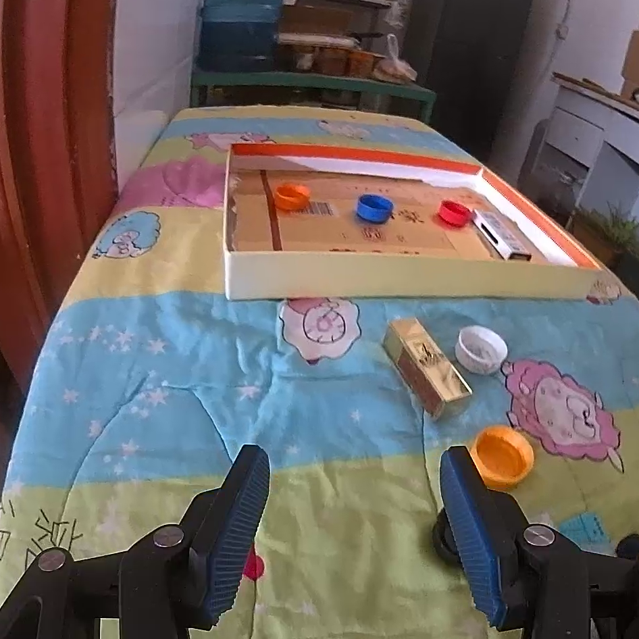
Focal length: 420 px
Width-wise, the gold box comes in at 2.5 centimetres.
Seen from the camera, the blue cap lies at a depth of 35.2 centimetres.
Straight-line distance, the blue cap seen at (374, 208) to the gold box seen at (442, 391): 21.1 centimetres.
Measured from the camera, the gold box is 19.9 centimetres away.
